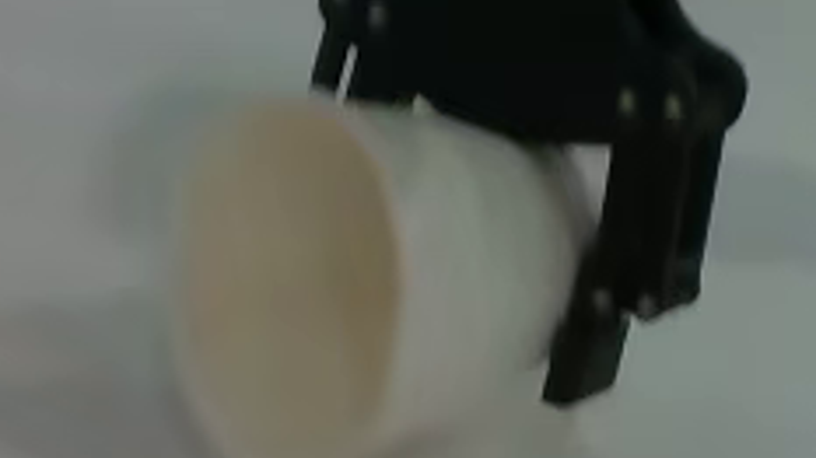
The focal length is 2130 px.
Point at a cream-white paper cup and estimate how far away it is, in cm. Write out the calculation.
Pixel: (334, 284)
Edge pixels: (169, 284), (559, 325)
Size in the image = sqrt((559 - 169)**2 + (325 - 284)**2) = 392 px
Real size ~ 7.9 cm
Distance = focal length * real size / size in the image = 2130 * 7.9 / 392 = 42.9 cm
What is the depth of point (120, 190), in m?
0.539
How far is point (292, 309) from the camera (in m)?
0.421
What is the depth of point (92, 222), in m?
0.522
